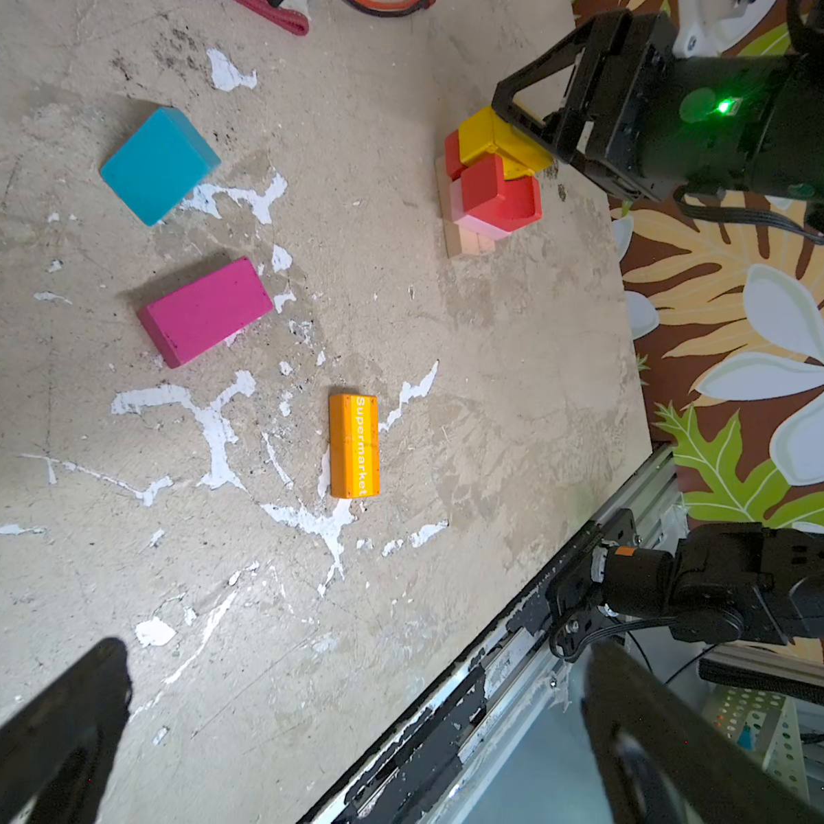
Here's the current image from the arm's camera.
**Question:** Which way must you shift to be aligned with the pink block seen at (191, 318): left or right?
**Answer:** Left, judging by the image.

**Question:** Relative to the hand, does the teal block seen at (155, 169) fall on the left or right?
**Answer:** Pretty sure it's left.

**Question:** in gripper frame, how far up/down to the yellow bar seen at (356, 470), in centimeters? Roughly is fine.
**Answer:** Move the gripper 7cm down.

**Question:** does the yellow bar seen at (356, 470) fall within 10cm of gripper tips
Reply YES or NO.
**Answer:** NO

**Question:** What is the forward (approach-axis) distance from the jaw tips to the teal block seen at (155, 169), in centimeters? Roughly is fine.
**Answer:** Around 18cm forward.

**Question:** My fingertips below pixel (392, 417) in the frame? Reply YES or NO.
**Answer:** YES.

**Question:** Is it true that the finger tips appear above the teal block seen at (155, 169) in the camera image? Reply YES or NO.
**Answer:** NO.

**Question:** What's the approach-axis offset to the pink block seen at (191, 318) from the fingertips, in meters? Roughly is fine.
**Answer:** 0.15m forward.

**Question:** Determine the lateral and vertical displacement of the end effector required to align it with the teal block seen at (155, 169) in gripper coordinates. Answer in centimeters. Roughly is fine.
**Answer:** Move the gripper 9cm left and 8cm up.

